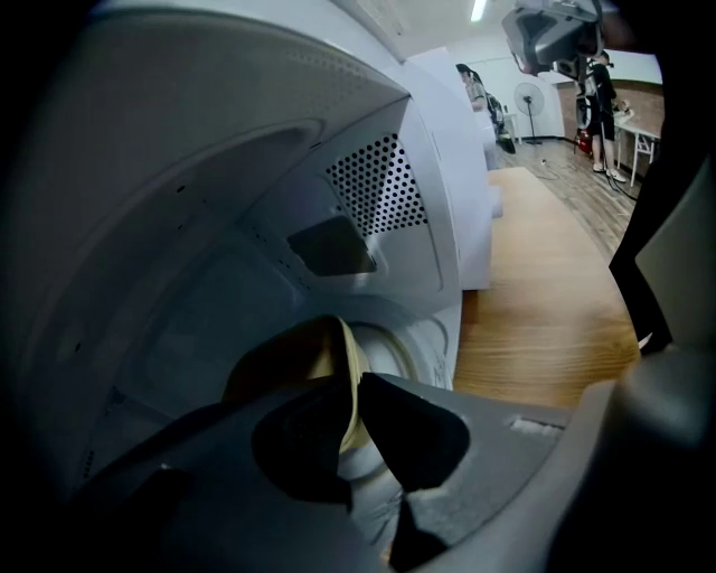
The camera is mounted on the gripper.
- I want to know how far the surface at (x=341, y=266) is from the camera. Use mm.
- 190 mm.
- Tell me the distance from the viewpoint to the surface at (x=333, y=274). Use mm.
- 208 mm.
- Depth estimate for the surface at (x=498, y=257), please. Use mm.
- 213 mm.
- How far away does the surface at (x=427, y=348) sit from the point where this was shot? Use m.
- 0.144 m.
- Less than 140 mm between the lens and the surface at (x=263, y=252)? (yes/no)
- No.
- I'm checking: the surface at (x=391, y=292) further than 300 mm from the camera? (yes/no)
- No.
